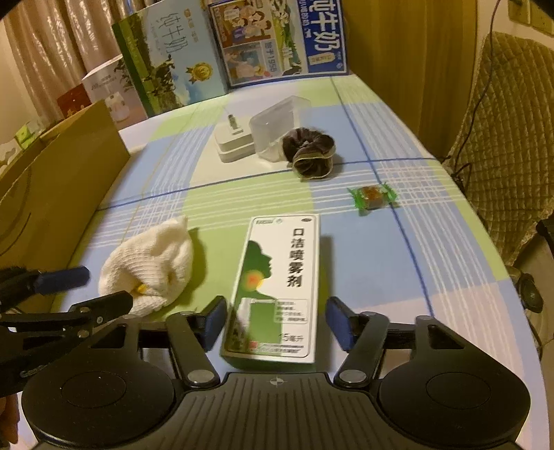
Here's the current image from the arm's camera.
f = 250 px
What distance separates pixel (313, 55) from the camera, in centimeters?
46.8 cm
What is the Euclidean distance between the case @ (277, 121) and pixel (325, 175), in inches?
3.6 in
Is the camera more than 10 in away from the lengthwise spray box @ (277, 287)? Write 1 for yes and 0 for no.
0
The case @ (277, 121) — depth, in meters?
0.292 m
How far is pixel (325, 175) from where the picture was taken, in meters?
0.274 m
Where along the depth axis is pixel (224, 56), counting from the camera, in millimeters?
477 mm
